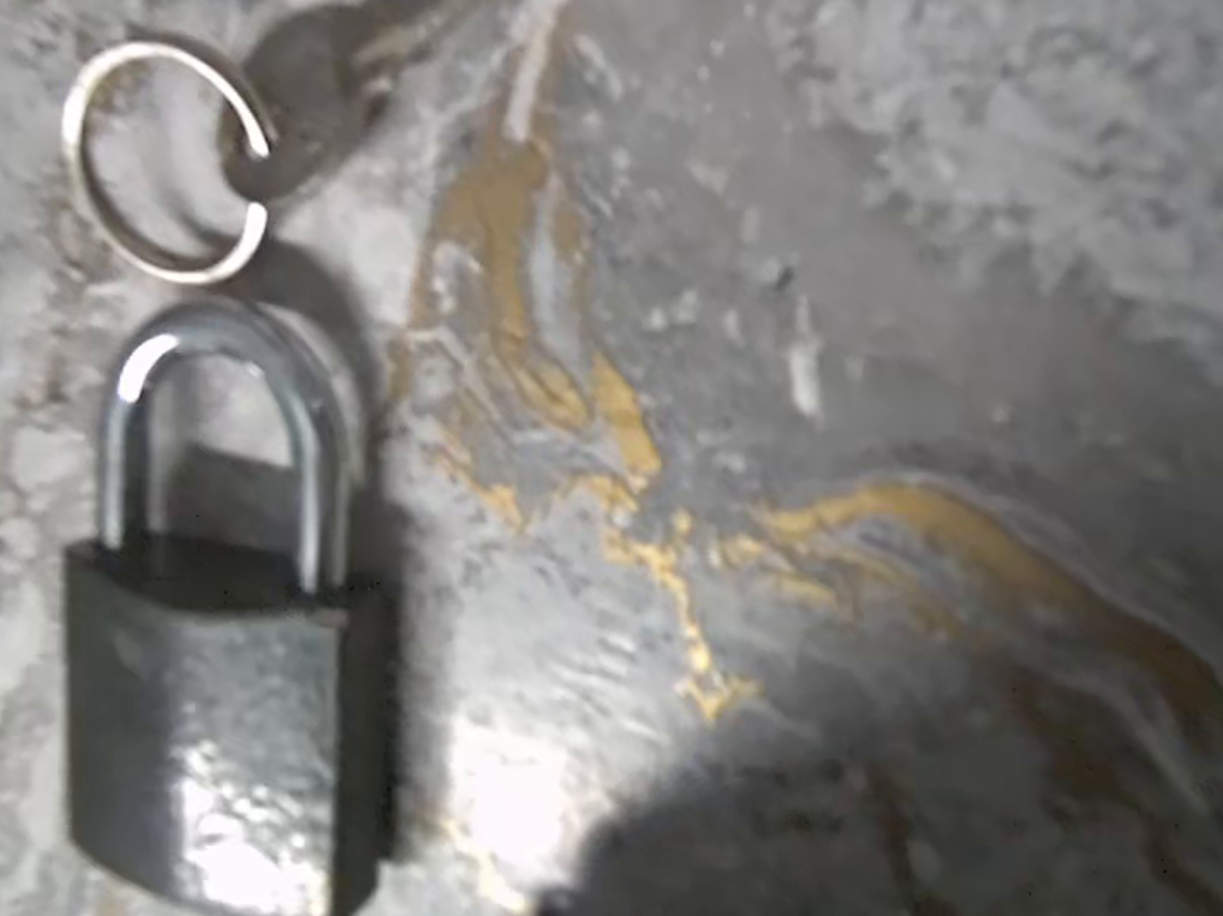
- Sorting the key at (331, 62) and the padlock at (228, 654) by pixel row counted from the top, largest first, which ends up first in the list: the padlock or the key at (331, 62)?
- the padlock
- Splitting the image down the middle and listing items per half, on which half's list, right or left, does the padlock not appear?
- right
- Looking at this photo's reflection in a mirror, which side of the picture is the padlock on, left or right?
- right
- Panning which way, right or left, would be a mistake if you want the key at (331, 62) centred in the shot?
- right
